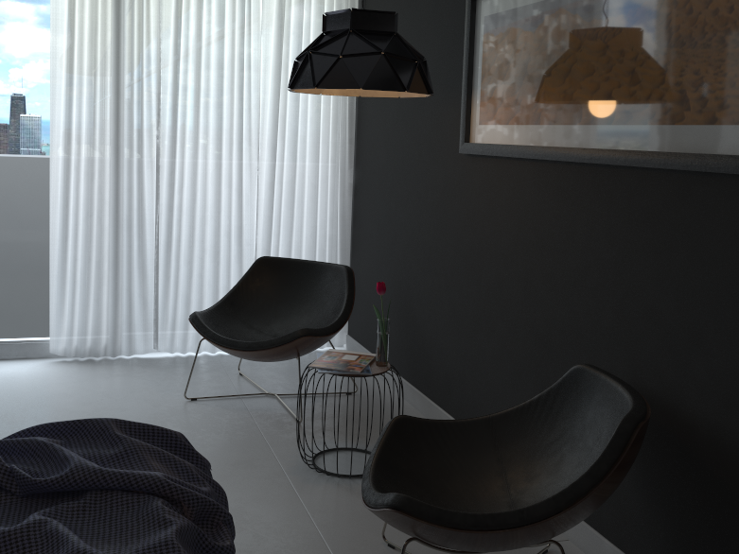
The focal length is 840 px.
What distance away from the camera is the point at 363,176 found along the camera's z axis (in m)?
5.15

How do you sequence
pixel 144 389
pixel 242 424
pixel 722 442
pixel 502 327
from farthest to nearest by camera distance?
pixel 144 389 > pixel 242 424 > pixel 502 327 > pixel 722 442

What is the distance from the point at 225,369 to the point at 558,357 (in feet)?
7.88

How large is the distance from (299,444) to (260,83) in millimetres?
2437

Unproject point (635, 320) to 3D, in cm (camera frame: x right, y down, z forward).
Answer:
(84, 13, 268)

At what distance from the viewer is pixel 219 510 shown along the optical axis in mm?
1947

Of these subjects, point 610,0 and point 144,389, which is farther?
point 144,389

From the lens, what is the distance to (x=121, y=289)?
5.01 meters

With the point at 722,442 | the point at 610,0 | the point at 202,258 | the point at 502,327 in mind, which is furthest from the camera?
the point at 202,258

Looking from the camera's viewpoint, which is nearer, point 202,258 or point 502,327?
point 502,327

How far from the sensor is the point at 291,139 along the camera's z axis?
16.9ft

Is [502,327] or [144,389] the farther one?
[144,389]

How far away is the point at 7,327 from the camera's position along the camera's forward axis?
4.93 m

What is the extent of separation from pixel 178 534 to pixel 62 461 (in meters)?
0.38

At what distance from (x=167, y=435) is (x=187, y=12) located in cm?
332

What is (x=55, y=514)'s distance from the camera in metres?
1.80

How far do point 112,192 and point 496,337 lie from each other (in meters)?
2.56

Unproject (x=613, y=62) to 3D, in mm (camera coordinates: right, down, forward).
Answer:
(798, -702, 2726)

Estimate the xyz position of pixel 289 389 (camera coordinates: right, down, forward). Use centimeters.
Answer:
(-44, 61, 462)

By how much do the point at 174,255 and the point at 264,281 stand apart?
71 cm

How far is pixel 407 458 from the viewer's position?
2.76 metres

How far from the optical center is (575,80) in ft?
9.63

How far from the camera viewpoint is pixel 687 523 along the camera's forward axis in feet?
8.16
